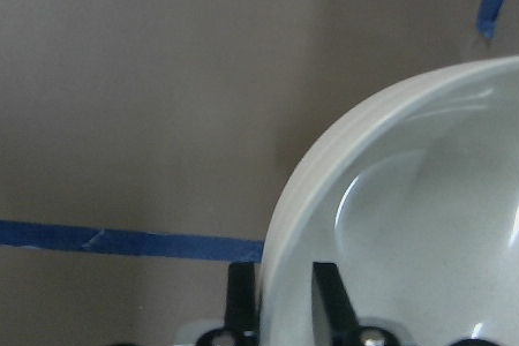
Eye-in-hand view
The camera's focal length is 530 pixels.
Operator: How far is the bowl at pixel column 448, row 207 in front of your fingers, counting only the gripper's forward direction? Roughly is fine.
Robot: 4 centimeters
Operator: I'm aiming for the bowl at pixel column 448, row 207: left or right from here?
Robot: Right
